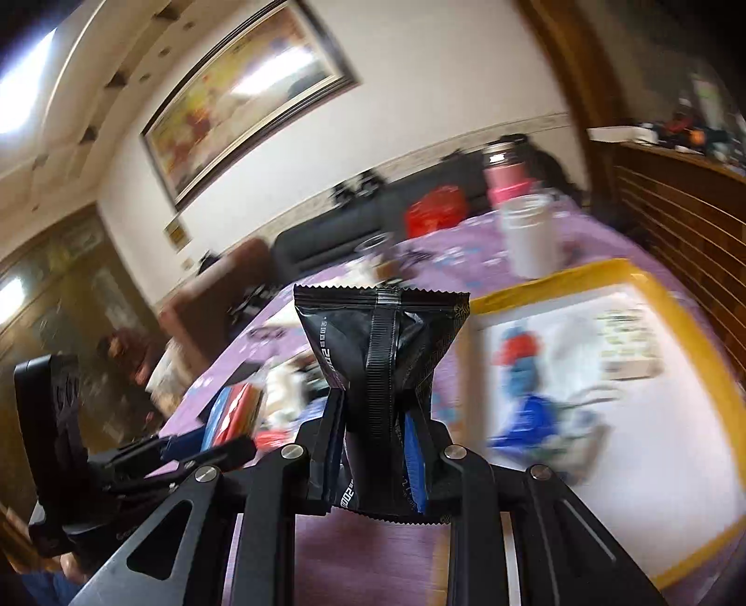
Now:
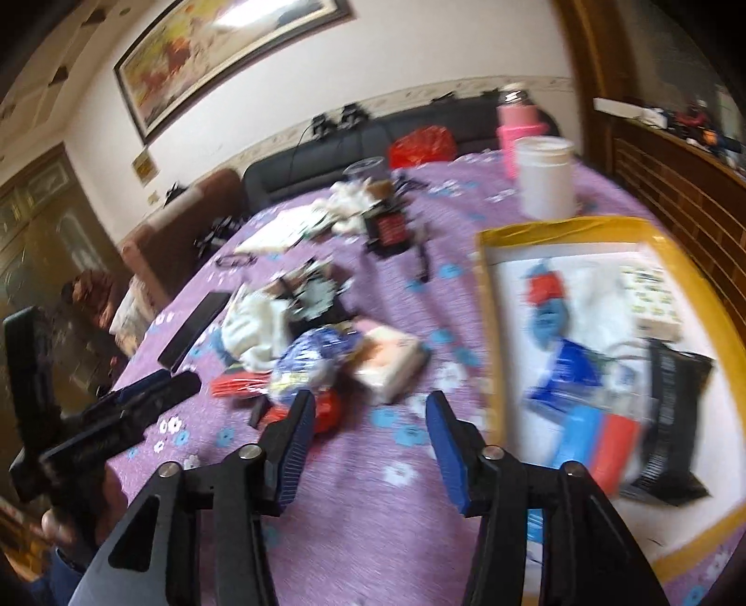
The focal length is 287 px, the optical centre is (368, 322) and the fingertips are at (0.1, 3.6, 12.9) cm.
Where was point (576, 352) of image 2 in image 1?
[537, 404]
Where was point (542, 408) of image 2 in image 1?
[505, 453]
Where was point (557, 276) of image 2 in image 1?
[530, 335]
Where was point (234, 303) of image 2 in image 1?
[264, 373]
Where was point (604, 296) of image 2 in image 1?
[576, 346]
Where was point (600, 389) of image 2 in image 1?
[556, 434]
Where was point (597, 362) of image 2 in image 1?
[555, 411]
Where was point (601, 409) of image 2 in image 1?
[557, 451]
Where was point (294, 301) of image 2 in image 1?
[308, 374]
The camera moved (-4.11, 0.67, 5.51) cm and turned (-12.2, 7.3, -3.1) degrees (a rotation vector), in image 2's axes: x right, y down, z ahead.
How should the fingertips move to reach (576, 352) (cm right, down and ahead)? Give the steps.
Same point in image 1: (537, 404)
Lens distortion: too large to triangulate
Depth ≈ 16.1 cm
Right of the camera ≈ 14.6 cm
Down from the camera ≈ 2.1 cm
Offset = (right, down, depth) − fingertips = (14.6, 2.1, 16.1) − (0.1, 3.6, 12.9) = (14.5, -1.5, 3.2) cm
Between the fingers? no
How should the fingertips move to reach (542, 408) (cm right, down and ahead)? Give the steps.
Same point in image 1: (505, 453)
Lens distortion: too large to triangulate
Depth ≈ 15.8 cm
Right of the camera ≈ 11.5 cm
Down from the camera ≈ 5.7 cm
Offset = (right, down, depth) − fingertips = (11.5, 5.7, 15.8) − (0.1, 3.6, 12.9) = (11.4, 2.1, 2.9) cm
Between the fingers? no
